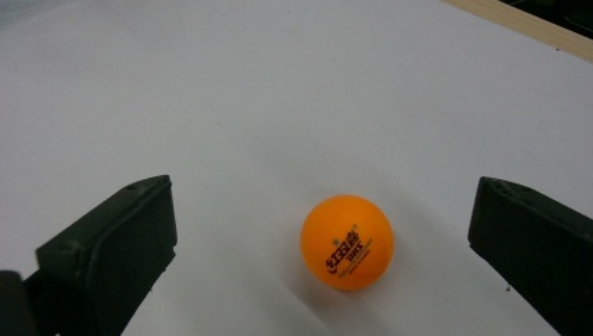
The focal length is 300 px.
The estimated depth of the orange ball from the camera is 11.4 cm.
The orange ball is roughly 3.7 cm across.
